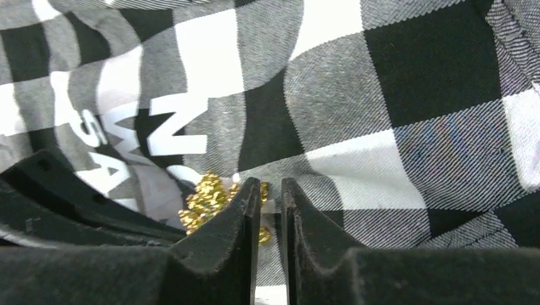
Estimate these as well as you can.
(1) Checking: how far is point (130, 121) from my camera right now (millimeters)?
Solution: 228 mm
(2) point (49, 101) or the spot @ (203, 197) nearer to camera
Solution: The spot @ (203, 197)
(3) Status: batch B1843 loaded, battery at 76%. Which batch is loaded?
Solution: The loaded batch is B1843.
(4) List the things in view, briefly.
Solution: Checked cloth, white lettering, gold pieces, dark speckled object, gripper fingers
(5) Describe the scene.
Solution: A black, white and grey checked cloth with some white lettering fills most of the view. A clump of small gold pieces lies on it near two dark gripper fingers at the bottom edge. A dark object with gold specks reaches in from the left.
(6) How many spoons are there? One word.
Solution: Zero
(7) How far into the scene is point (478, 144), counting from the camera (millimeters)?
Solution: 129 mm
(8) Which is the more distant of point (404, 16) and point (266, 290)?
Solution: Point (266, 290)
